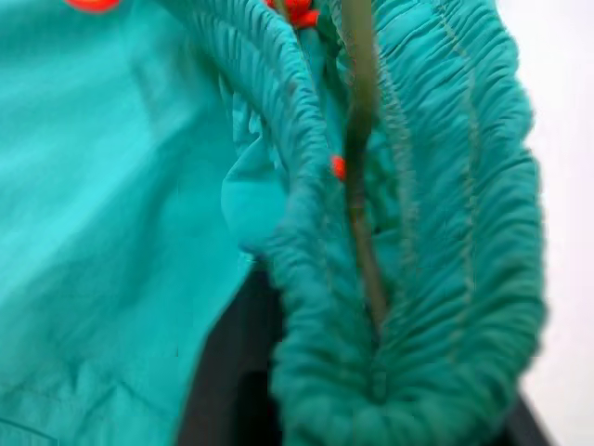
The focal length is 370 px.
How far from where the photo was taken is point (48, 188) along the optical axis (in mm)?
116

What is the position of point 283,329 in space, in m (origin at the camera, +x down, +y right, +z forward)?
(0.019, -0.002, 0.065)

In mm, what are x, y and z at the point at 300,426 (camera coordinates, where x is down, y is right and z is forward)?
(32, 1, 57)

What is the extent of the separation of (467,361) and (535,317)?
0.058ft

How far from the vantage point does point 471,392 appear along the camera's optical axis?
61 mm

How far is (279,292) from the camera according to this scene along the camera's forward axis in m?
0.065

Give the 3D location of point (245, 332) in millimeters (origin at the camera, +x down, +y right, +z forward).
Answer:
(19, -8, 62)

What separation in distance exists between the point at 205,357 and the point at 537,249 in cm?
6.6

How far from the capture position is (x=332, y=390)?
6.4 cm

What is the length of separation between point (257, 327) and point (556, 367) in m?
0.127

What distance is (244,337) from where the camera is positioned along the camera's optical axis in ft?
0.203

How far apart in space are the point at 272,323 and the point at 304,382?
0.011 meters

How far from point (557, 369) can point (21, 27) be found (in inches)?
8.90

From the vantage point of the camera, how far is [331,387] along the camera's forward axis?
64mm

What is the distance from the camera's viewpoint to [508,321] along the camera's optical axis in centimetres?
7.0

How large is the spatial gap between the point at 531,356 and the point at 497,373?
10 millimetres

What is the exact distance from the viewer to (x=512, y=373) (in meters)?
0.063

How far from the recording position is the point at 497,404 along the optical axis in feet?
0.194
